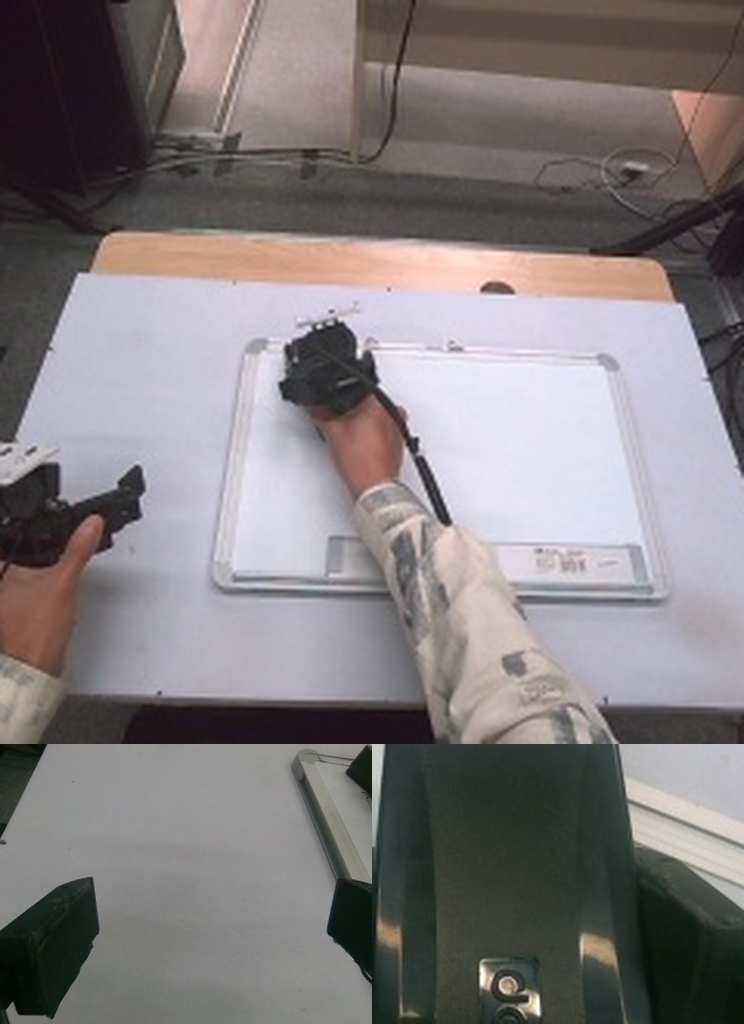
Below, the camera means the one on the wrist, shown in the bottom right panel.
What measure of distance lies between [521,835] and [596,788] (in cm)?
1.7

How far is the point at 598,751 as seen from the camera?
0.303 feet

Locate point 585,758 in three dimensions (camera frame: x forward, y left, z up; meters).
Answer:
(0.091, -0.005, 0.024)

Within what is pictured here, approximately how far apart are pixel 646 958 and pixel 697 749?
3.82 inches

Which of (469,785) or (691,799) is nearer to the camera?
(469,785)

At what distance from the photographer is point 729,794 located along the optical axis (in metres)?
0.15

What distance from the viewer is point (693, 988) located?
0.07m

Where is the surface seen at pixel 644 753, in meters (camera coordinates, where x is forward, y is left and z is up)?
(0.153, -0.026, 0.040)

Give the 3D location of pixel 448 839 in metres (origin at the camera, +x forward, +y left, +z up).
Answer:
(0.079, 0.019, 0.008)

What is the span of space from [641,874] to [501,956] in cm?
3.1

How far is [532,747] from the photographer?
0.294 ft

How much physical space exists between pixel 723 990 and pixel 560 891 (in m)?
0.03

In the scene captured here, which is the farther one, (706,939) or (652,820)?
(652,820)

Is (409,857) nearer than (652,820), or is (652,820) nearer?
(409,857)

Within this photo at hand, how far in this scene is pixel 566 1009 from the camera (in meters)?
0.07

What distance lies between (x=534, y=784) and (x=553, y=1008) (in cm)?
4.0

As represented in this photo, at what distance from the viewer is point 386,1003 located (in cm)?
6.9

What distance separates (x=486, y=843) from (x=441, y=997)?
27 mm

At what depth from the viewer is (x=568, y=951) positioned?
76 mm

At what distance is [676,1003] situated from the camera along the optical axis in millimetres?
78

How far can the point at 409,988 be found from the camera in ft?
0.23
